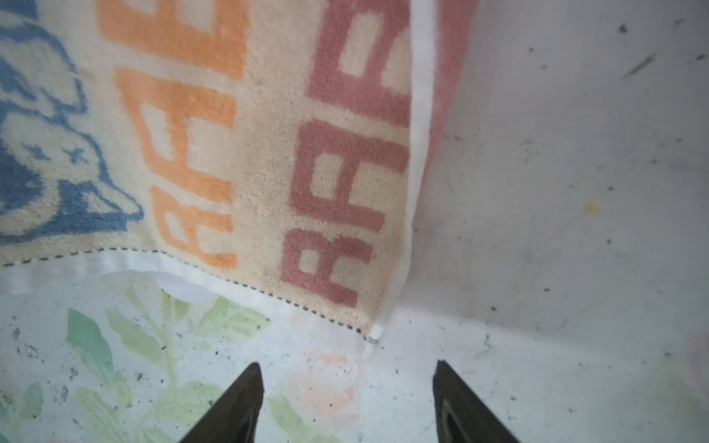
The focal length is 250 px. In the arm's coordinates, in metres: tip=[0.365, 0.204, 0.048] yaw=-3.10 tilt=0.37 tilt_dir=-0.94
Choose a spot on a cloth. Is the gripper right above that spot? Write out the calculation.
Cloth: pixel (218, 136)
Going straight down, the gripper lands at: (360, 327)
Offset right in the image ~ -0.047 m
Offset up in the image ~ 0.084 m
Image right, in the arm's axes = (cos(yaw), sin(yaw)) = (cos(-3.10), sin(-3.10)) = (-0.999, -0.042)
Image up, in the arm's axes = (-sin(yaw), cos(yaw)) = (0.042, -0.999)
Move = offset right * image right + offset up * image up = -0.047 * (-0.999, -0.042) + 0.084 * (0.042, -0.999) = (0.050, -0.082) m
Goal = tip + move = (0.365, 0.204) + (0.050, -0.082) = (0.415, 0.122) m
Distance to move = sqrt(0.050**2 + (-0.082)**2) = 0.096 m
Lined up (within 0.02 m)? 0.096 >= 0.02, so no
